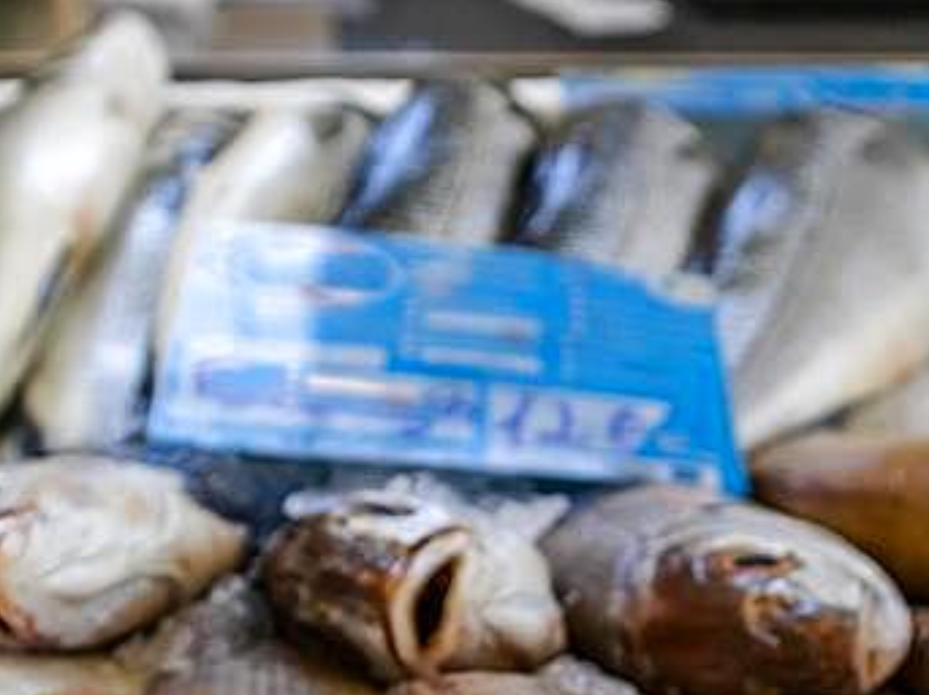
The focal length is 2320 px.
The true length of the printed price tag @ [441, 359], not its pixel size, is 14.8 centimeters.
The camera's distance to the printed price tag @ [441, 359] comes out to 61.8 centimeters.
